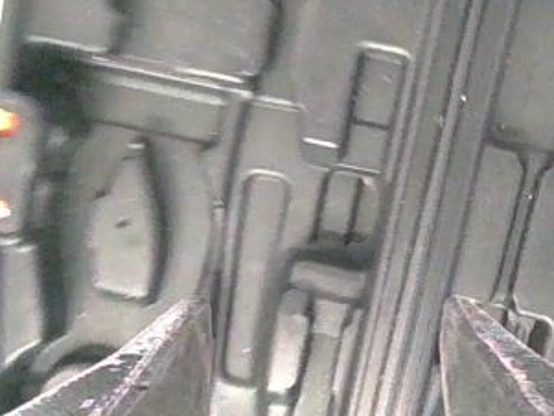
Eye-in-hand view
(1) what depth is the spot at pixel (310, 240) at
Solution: roughly 0.248 meters
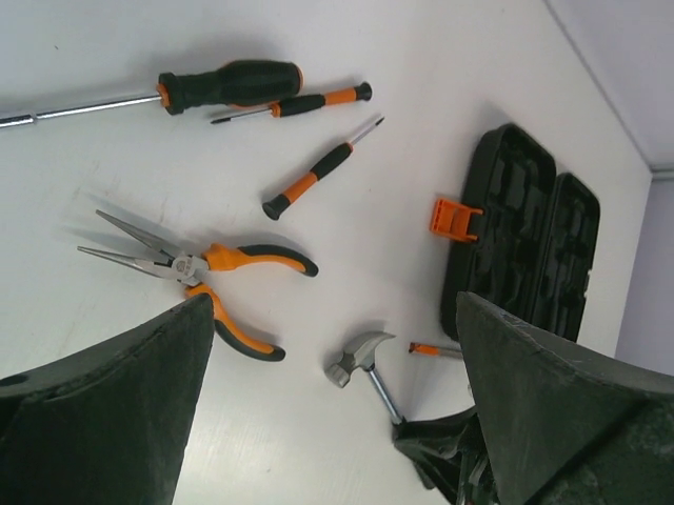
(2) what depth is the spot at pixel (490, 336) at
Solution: roughly 0.117 meters
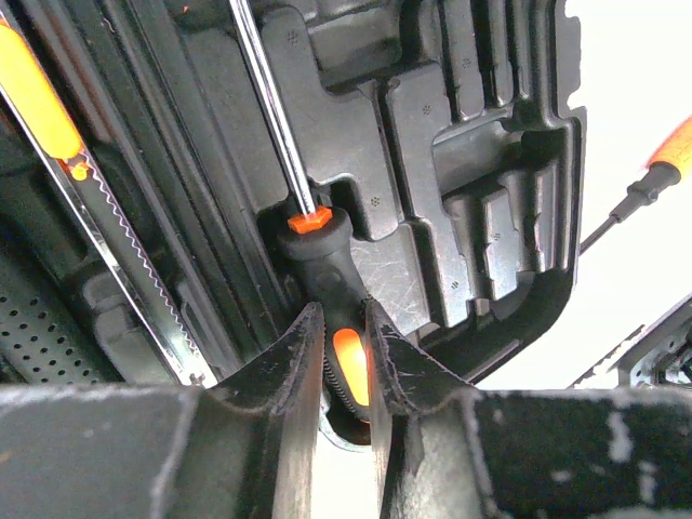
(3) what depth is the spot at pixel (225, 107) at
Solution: roughly 0.116 meters
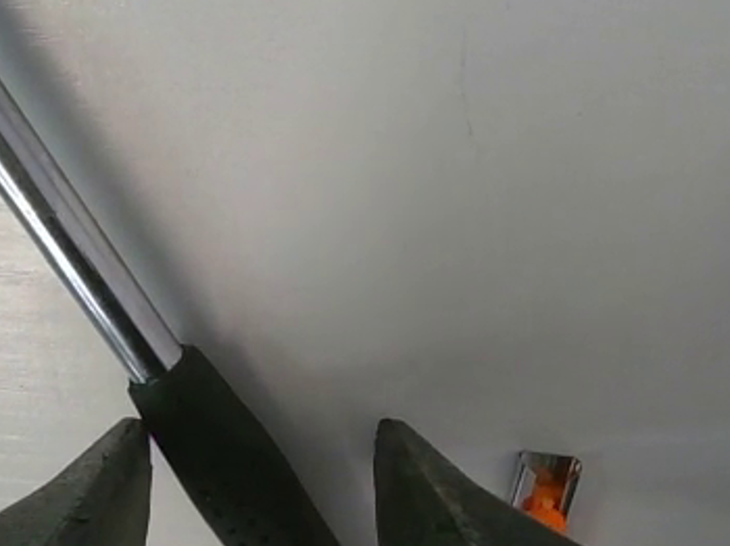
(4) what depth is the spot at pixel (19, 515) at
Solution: roughly 0.091 meters
